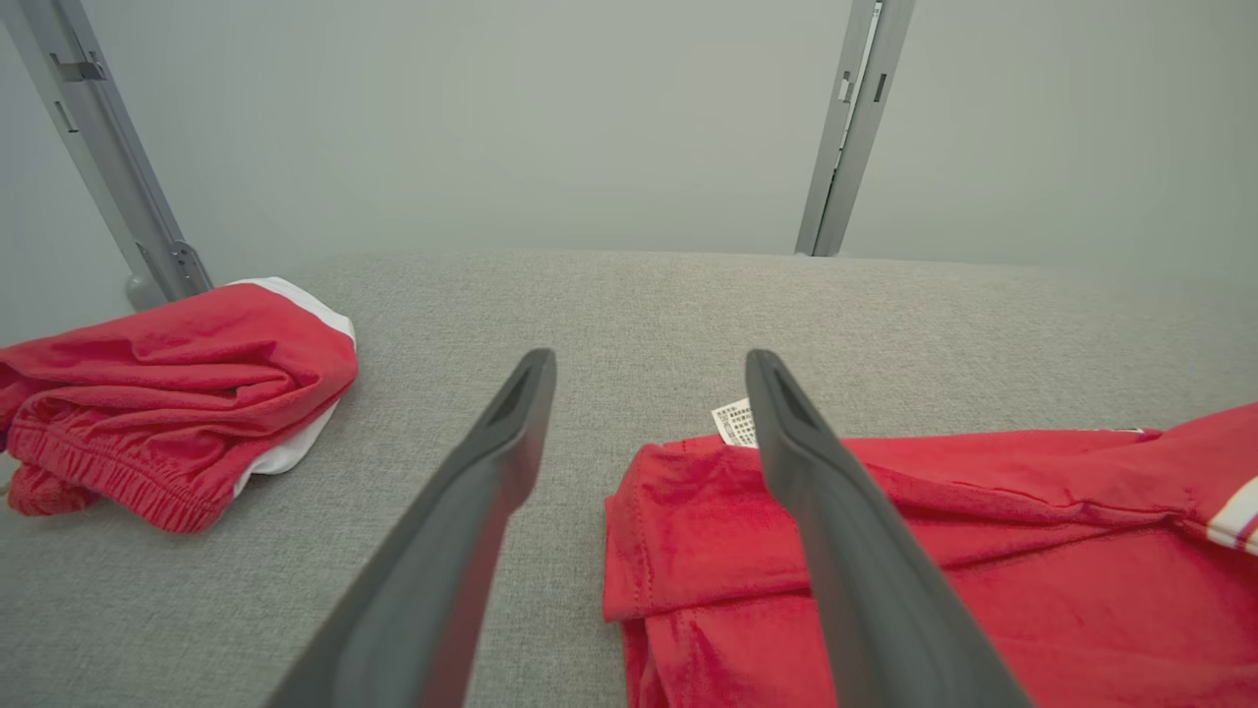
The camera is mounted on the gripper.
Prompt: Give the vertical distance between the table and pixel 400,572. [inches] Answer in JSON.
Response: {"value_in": 5.2}

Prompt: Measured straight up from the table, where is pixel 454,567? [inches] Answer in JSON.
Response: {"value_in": 5.0}

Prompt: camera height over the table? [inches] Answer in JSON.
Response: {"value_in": 7.5}

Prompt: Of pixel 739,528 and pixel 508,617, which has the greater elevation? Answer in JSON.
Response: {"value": "pixel 739,528"}

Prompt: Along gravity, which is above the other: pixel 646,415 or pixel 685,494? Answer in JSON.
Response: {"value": "pixel 685,494"}

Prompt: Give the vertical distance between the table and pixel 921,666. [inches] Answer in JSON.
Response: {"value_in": 5.2}

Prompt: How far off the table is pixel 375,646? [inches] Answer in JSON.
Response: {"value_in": 5.2}

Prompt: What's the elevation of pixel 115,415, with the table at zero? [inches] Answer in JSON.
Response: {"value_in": 1.7}

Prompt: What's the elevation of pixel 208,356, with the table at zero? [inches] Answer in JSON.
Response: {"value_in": 2.0}

